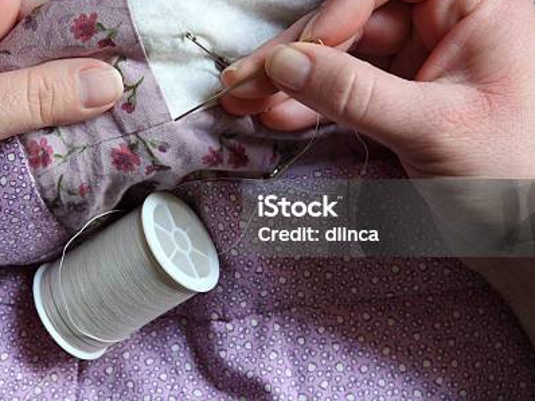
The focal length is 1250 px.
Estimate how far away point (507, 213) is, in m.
0.358
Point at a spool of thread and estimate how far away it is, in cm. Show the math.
Location: (125, 276)
Edges: (46, 327), (203, 226)
Apparent span = √((203 − 46)² + (327 − 226)²) = 187 px
Physical span ≈ 5.6 cm
Distance from the camera = focal length × physical span / apparent span = 1250 × 5.6 / 187 = 37.4 cm
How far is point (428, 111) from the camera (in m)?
0.344
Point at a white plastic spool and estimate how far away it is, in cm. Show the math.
Location: (164, 248)
Edges: (43, 324), (203, 225)
Apparent span = √((203 − 43)² + (324 − 225)²) = 188 px
Physical span ≈ 5.7 cm
Distance from the camera = focal length × physical span / apparent span = 1250 × 5.7 / 188 = 37.9 cm
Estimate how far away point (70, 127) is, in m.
0.365
